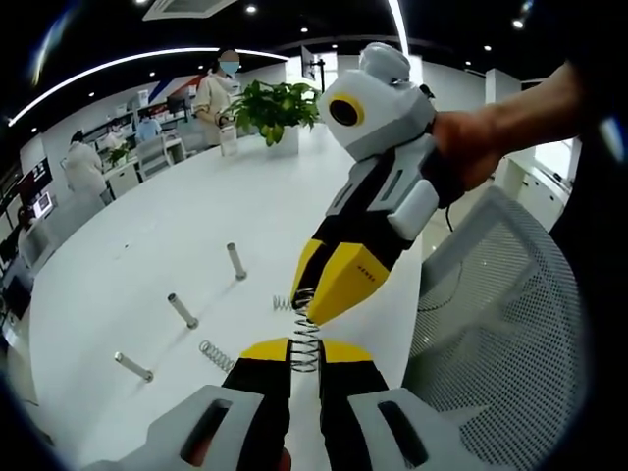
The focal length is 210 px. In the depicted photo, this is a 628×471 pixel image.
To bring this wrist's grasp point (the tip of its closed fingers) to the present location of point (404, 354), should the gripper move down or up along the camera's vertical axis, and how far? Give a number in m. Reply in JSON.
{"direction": "down", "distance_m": 0.061}

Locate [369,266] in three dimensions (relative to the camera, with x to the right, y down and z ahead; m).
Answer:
(0.030, 0.010, 0.098)

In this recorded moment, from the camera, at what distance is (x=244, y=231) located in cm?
37.9

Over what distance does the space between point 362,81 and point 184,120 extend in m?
4.672

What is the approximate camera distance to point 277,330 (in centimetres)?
22.2

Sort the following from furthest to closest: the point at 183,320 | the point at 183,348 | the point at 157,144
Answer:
the point at 157,144
the point at 183,320
the point at 183,348

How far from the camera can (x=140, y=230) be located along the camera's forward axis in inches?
16.38

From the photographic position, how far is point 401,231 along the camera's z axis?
9.7cm

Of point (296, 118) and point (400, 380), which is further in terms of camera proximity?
point (296, 118)

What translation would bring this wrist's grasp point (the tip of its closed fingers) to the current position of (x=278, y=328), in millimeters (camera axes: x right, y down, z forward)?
(-39, 37, 108)

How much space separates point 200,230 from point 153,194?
1.490 feet

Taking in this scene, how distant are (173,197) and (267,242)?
0.450 m

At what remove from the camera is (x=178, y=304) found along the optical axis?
0.192m

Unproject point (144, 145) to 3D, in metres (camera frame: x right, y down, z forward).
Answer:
(-2.235, -1.355, 1.913)

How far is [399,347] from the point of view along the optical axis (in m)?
0.194

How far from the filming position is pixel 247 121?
27.37 inches

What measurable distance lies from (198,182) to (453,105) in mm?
5758

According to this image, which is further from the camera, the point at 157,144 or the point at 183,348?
the point at 157,144

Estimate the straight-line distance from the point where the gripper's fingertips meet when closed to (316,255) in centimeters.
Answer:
5.5

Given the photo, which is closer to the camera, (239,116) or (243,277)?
(243,277)

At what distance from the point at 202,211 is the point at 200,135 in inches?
91.38

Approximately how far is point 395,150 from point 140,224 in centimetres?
62.2

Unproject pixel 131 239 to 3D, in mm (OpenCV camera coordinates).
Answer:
(-449, -13, 385)

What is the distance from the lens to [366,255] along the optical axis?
97mm

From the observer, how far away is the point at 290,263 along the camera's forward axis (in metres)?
0.308

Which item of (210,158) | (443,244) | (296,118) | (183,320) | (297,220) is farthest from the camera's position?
(210,158)

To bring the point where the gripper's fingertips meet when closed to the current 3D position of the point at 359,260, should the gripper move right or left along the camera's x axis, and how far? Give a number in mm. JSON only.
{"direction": "right", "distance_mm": 21}
